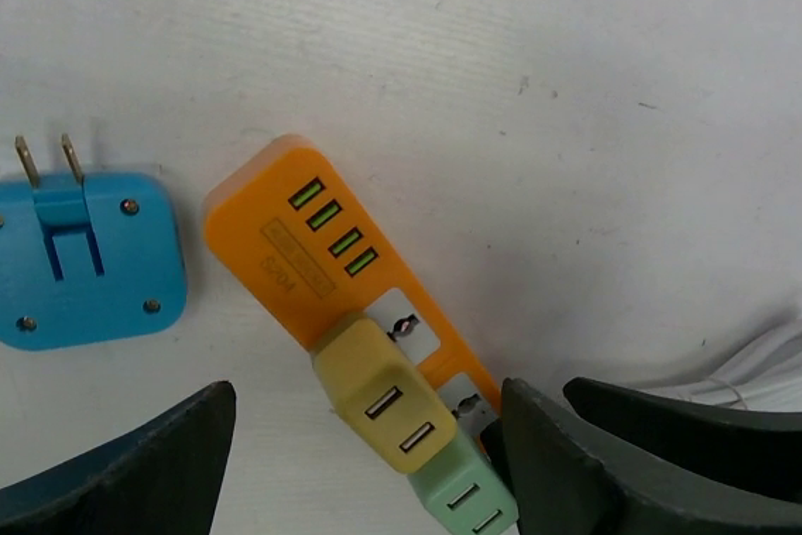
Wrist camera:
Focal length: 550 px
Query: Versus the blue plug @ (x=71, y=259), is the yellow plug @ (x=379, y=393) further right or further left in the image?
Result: Right
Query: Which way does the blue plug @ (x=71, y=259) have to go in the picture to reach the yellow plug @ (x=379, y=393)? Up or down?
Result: Down
